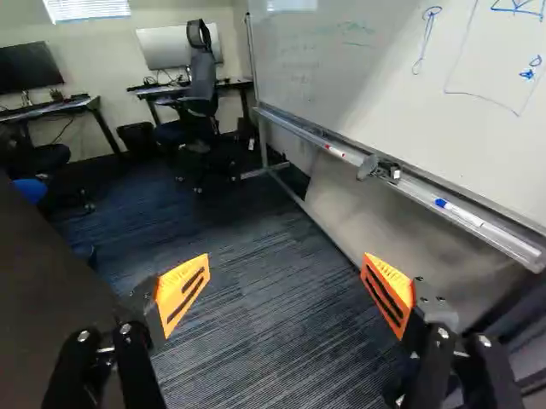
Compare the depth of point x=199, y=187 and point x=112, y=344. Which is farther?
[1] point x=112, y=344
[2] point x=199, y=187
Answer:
2
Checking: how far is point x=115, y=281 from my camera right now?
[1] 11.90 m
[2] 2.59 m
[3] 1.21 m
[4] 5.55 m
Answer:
3
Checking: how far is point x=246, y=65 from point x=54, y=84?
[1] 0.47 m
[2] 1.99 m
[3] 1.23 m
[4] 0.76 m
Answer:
2
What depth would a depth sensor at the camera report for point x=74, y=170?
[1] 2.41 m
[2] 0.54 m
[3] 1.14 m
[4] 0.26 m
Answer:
1
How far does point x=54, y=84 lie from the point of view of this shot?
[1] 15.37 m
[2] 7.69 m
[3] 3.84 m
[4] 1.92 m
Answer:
4
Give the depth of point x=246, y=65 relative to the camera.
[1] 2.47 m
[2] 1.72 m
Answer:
1
